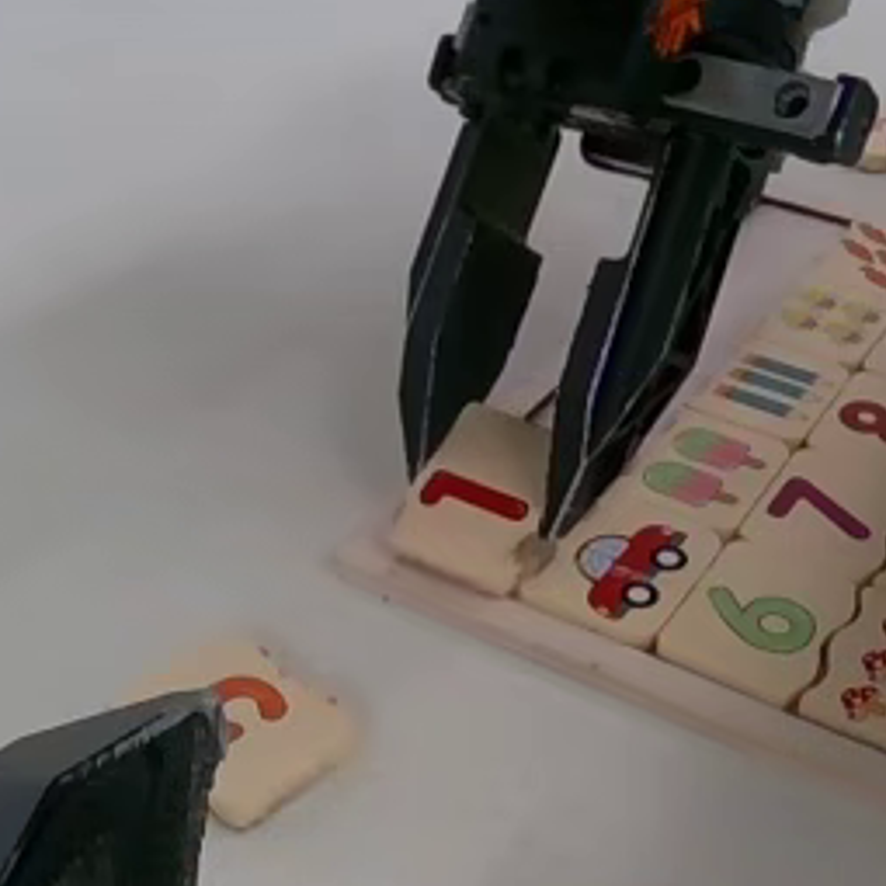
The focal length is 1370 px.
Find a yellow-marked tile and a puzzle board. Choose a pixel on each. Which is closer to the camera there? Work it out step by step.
Yellow-marked tile: pixel (762, 609), depth ≈ 25.6 cm
Puzzle board: pixel (818, 356), depth ≈ 32.3 cm
Depths: 25.6 < 32.3
Closer to the camera: yellow-marked tile
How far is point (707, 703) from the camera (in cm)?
24.1
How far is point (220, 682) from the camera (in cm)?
23.5
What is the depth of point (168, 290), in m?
0.34
